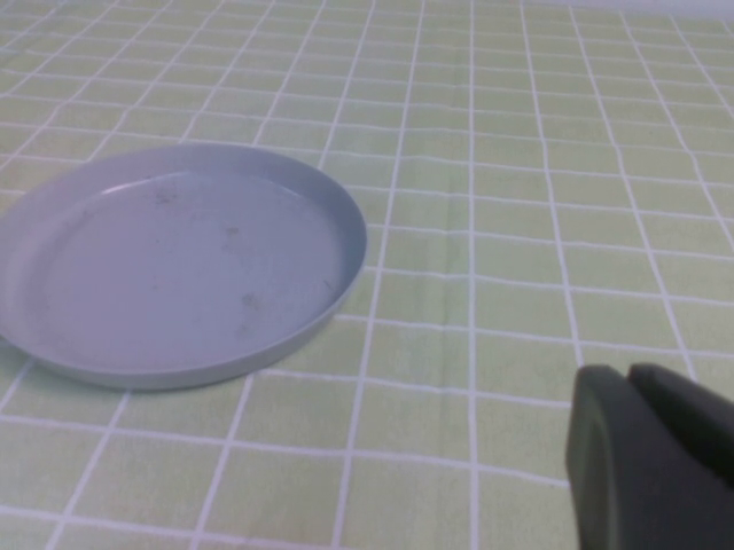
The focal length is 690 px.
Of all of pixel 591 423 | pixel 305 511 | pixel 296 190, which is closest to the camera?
pixel 591 423

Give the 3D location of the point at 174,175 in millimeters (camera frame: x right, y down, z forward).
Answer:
(-112, -68, 413)

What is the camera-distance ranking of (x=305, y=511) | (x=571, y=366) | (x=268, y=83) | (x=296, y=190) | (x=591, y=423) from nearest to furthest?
(x=591, y=423) → (x=305, y=511) → (x=571, y=366) → (x=296, y=190) → (x=268, y=83)

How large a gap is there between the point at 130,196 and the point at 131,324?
0.341 ft

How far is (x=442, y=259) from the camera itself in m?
0.38

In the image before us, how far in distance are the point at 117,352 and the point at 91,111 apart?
0.787ft

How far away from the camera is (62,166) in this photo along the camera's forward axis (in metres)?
0.43

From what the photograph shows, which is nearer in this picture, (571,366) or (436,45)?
(571,366)

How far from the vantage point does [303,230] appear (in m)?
0.38

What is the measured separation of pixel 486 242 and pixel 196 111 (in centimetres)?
23.2

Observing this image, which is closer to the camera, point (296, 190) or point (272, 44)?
point (296, 190)

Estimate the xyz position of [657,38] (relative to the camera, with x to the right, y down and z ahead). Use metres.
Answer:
(0.260, -0.224, 0.623)

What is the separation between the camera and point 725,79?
0.56 meters

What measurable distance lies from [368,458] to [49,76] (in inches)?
16.01

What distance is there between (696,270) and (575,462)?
0.30 m

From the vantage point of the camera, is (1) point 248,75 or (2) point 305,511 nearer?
(2) point 305,511

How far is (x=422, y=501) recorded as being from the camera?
0.26m

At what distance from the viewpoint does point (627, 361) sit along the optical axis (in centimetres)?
32.4

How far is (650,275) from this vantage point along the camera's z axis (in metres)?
0.37

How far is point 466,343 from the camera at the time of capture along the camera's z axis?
329 mm

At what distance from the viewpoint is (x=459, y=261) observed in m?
0.37

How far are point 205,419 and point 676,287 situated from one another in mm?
247

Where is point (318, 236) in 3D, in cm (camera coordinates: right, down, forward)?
(-2.5, -2.9, 37.9)
